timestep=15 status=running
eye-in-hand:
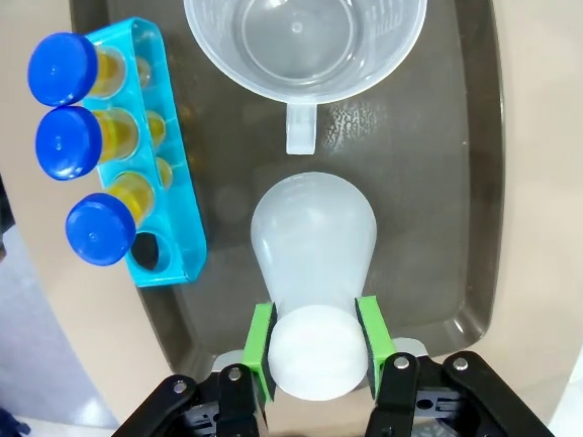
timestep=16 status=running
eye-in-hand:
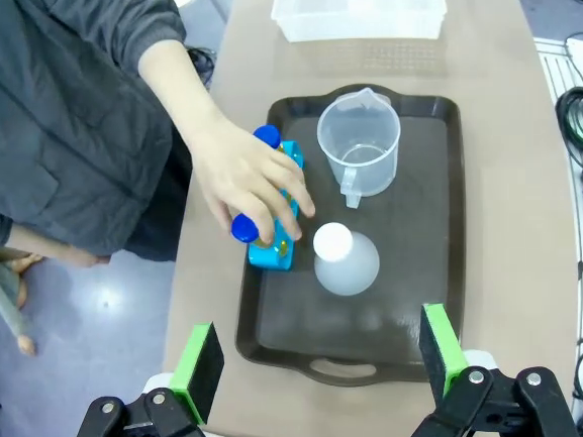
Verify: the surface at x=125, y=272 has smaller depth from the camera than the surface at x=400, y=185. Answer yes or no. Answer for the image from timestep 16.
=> no
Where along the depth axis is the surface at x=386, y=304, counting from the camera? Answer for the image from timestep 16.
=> I'd estimate 45 centimeters.
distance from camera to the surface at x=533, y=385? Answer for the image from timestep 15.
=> Roughly 37 centimeters.
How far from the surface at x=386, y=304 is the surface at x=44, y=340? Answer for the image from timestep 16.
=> About 203 centimeters.
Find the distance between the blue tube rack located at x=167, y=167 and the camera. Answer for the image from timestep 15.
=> Depth: 22 centimeters.
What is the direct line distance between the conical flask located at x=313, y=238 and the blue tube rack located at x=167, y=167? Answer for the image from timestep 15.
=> It's about 10 centimeters.
